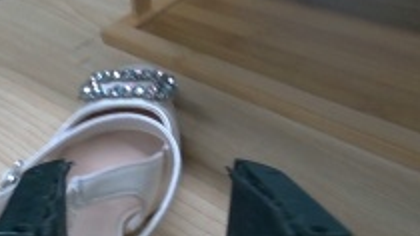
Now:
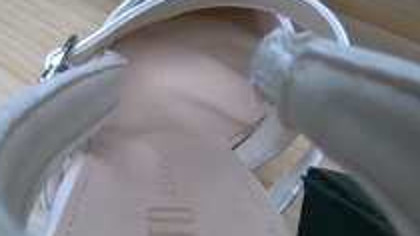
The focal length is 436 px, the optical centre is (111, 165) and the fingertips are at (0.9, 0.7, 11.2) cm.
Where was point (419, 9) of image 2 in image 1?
[295, 97]
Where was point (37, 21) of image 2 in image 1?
[24, 123]
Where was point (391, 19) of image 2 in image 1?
[277, 105]
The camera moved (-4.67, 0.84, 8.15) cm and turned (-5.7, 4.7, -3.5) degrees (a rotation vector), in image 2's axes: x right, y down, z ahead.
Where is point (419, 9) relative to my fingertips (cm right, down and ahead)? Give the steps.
In image 1: (295, 97)
Lens distortion: small
With the camera's turn undone = (295, 97) rotated by (5.7, -4.7, 3.5) degrees = (262, 65)
Disparity in x = 262 - 419 = -157 px
Pixels from centre = 262 - 111 = 151 px
Depth = (focal length * move right - pixels from centre * move ahead) / disparity = (436 * (-4.67) - 151 * 8.15) / (-157) = (-2036.12 - 1230.65) / (-157) = -3266.77 / (-157) = 20.8 cm
Right of the camera ≈ 14.8 cm
Down from the camera ≈ -7.6 cm
Offset = (right, down, depth) - fingertips = (14.8, -7.6, 20.8) - (0.9, 0.7, 11.2) = (13.9, -8.3, 9.6) cm
Between the fingers? no
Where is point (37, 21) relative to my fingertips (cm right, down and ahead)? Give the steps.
In image 1: (24, 123)
Lens distortion: small
With the camera's turn undone = (24, 123) rotated by (5.7, -4.7, 3.5) degrees = (-11, 71)
Disparity in y = 71 - 21 = 50 px
Pixels from centre = 71 - 165 = -94 px
Depth = (focal length * move down - pixels from centre * move ahead) / disparity = (436 * 0.84 - (-94) * 8.15) / 50 = (366.24 - (-766.1)) / 50 = 1132.34 / 50 = 22.6 cm
Right of the camera = (x - centre x) * depth / focal length = (37 - 111) * 22.6 / 436 = -3.8 cm
Down from the camera = (y - centre y) * depth / focal length = (21 - 165) * 22.6 / 436 = -7.5 cm
Offset = (right, down, depth) - fingertips = (-3.8, -7.5, 22.6) - (0.9, 0.7, 11.2) = (-4.7, -8.2, 11.4) cm
Between the fingers? no
